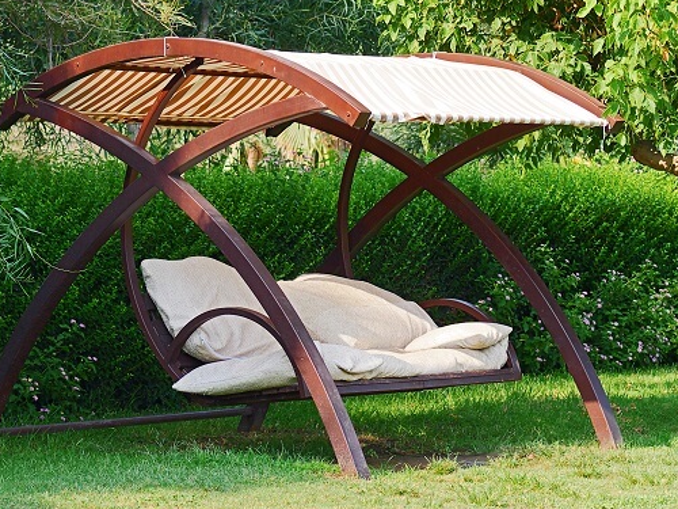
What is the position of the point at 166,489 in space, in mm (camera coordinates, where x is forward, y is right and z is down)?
(12555, -789, 1071)

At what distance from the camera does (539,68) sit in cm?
1614

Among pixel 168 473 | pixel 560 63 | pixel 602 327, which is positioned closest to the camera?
pixel 168 473

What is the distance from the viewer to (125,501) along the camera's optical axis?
1202 cm

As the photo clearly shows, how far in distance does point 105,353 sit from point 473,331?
3.83 metres

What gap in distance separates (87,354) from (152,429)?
1.35m

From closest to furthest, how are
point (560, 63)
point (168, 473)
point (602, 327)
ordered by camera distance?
point (168, 473) < point (560, 63) < point (602, 327)

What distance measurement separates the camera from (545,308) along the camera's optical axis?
1516 cm

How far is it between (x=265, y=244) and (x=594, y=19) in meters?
3.63

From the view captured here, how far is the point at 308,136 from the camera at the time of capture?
29.6 metres

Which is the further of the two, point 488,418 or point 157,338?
point 488,418

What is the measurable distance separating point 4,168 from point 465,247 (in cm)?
526

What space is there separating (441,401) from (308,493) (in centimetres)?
665

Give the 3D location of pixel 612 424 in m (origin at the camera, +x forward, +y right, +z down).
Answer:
(15.02, 1.50, 0.93)

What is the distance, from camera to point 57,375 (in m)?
17.3

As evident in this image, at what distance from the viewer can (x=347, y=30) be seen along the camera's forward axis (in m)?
25.4

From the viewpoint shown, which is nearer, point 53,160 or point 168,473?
point 168,473

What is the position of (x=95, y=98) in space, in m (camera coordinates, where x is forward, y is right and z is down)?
(16.34, -1.45, -0.93)

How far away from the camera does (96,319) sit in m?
17.8

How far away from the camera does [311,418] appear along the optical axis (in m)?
17.8

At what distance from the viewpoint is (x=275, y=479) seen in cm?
1299

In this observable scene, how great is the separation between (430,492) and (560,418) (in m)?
4.86

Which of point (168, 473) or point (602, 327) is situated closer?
point (168, 473)
